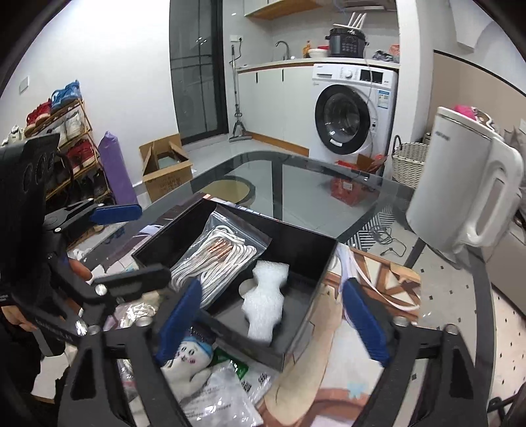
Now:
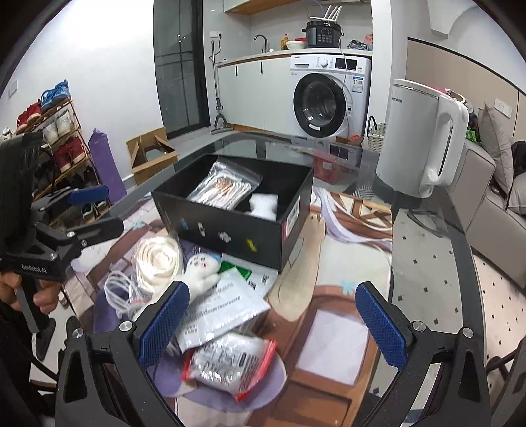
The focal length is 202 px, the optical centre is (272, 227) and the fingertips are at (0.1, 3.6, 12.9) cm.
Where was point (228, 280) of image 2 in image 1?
[220, 379]
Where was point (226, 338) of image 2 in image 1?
out of view
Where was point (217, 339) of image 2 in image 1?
out of view
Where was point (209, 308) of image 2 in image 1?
[197, 411]
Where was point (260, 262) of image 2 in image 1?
[259, 359]
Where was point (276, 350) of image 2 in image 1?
out of view
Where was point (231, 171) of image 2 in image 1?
[232, 227]
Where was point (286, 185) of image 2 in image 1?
[300, 252]
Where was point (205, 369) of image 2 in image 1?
out of view
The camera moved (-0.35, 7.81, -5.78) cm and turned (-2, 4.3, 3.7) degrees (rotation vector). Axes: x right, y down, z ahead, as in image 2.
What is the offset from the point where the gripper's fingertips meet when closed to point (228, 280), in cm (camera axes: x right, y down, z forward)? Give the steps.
Match in image 1: (220, 379)
Lens distortion: too large to triangulate
Estimated depth ≈ 19.6 cm
Right of the camera ≈ -4.5 cm
Down from the camera ≈ 5.3 cm
Offset = (right, down, depth) − fingertips = (-4.5, 5.3, 19.6) − (0.1, 3.6, 12.9) = (-4.6, 1.7, 6.7) cm
Between the fingers? no
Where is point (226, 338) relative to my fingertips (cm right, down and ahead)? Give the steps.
Match in image 1: out of view, so can't triangulate
Estimated depth ≈ 14.0 cm
Right of the camera ≈ -3.7 cm
Down from the camera ≈ 8.8 cm
Offset = (right, down, depth) − fingertips = (-3.7, 8.8, 14.0) − (0.1, 3.6, 12.9) = (-3.8, 5.2, 1.1) cm
Between the fingers? no
